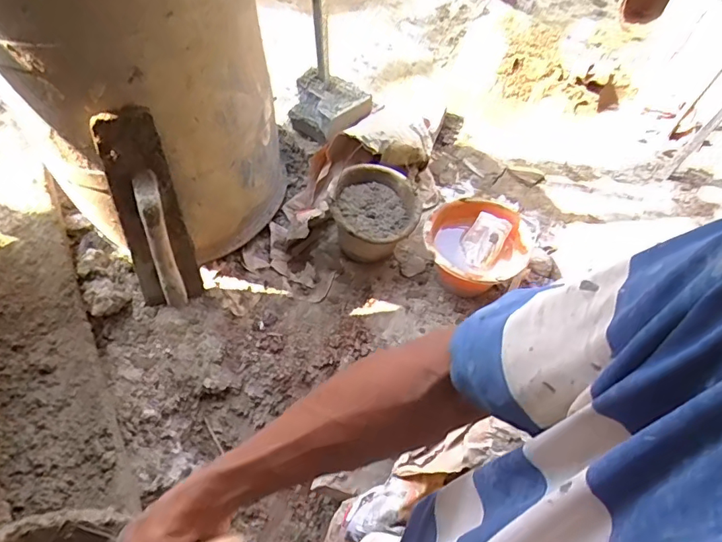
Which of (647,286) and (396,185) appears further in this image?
(396,185)

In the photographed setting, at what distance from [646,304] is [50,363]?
1071 millimetres

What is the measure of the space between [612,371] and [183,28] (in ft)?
2.892

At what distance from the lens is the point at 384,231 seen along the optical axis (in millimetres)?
1223

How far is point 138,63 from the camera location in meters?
0.857

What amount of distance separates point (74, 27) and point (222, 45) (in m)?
0.244

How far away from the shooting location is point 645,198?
1501mm

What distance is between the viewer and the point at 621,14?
6.590 feet

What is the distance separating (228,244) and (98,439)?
536 millimetres

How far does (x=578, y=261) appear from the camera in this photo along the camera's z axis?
4.355ft

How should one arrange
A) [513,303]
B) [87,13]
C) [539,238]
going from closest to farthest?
[513,303], [87,13], [539,238]

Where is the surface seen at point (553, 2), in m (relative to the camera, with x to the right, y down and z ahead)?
(0.821, -1.146, 2.147)

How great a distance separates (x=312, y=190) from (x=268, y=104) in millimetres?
283

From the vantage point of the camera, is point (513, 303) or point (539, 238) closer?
point (513, 303)

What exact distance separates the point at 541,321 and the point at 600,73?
1780 millimetres

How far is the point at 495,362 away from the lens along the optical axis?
1.013ft

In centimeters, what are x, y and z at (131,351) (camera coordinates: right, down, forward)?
(-51.0, 18.0, 111.5)

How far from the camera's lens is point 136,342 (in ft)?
3.712

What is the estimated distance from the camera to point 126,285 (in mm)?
1194

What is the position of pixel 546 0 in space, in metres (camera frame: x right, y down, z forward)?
(0.797, -1.161, 2.159)

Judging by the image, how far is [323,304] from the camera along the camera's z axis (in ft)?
4.213

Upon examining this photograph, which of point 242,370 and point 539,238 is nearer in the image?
point 242,370

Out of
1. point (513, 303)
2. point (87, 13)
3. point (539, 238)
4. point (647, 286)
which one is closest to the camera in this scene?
point (647, 286)
